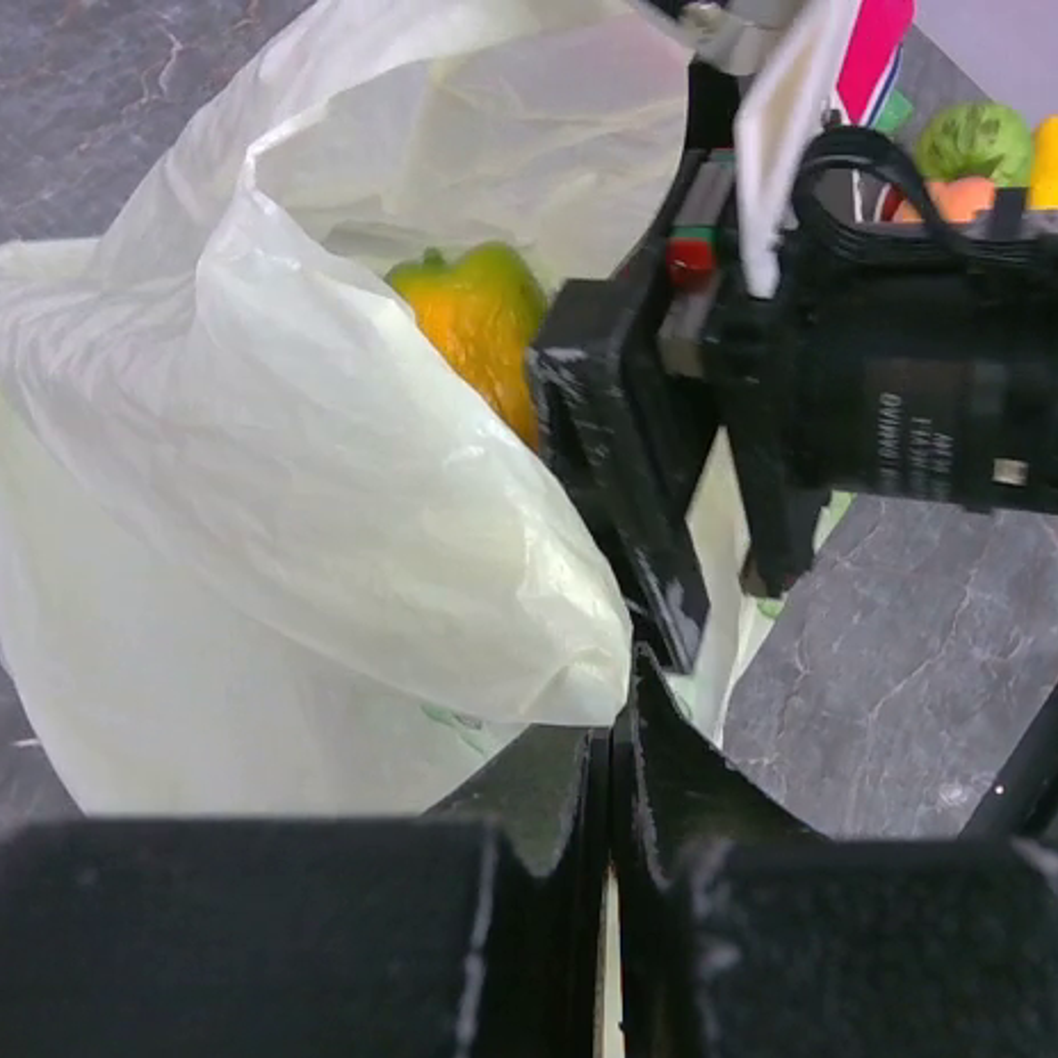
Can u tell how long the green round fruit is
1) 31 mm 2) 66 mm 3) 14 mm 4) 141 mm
2
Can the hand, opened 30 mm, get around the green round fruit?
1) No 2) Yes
1
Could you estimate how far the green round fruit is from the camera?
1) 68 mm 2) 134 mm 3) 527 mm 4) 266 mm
3
